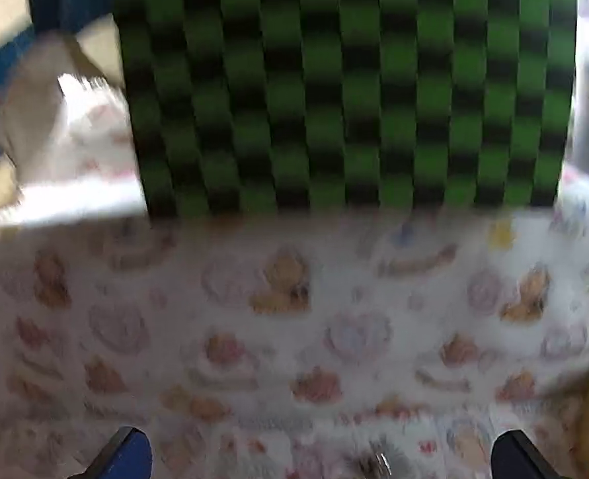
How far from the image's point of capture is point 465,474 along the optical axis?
18.2cm

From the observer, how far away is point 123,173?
24.6 centimetres

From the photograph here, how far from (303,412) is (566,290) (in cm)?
17.3

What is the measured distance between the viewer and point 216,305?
0.652 feet

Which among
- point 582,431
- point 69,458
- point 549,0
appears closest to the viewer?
point 549,0

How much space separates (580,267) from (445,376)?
103mm

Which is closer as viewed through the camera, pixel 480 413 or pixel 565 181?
pixel 565 181

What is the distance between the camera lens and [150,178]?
0.500 ft

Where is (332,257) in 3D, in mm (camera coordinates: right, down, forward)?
(18, 8, 188)

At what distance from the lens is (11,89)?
0.429ft

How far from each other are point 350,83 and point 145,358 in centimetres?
17.9

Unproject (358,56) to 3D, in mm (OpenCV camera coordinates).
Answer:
(21, -64, 130)

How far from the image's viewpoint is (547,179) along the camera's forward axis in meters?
0.146

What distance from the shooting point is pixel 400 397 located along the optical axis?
22.8 cm

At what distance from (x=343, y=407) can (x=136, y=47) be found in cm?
21.8

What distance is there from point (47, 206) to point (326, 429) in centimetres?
21.0

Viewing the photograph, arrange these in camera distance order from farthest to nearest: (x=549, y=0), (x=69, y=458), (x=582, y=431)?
(x=69, y=458) → (x=582, y=431) → (x=549, y=0)

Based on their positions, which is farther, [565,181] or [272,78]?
[565,181]

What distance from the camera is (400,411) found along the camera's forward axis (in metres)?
0.228

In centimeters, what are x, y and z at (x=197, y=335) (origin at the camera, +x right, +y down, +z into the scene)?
(-5.2, 5.0, 20.6)

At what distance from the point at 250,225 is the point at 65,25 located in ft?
0.417

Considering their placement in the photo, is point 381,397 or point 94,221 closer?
point 94,221

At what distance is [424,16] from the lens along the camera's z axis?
122mm
